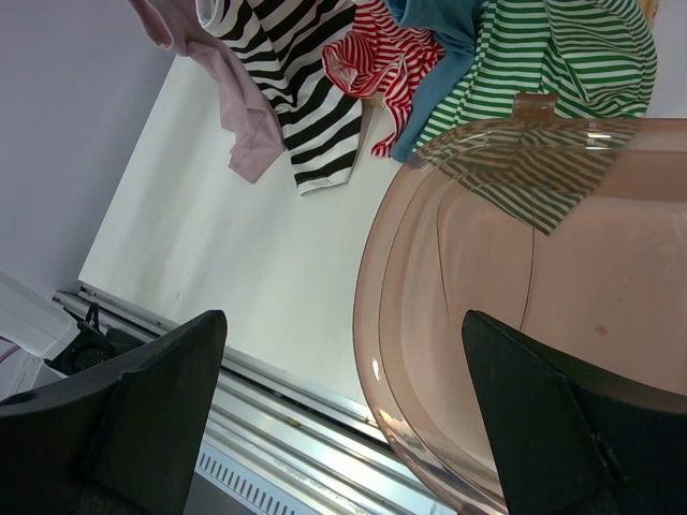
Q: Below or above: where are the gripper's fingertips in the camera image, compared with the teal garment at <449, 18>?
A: Below
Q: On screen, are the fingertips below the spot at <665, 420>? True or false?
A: False
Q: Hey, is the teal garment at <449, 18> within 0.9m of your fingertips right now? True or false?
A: True
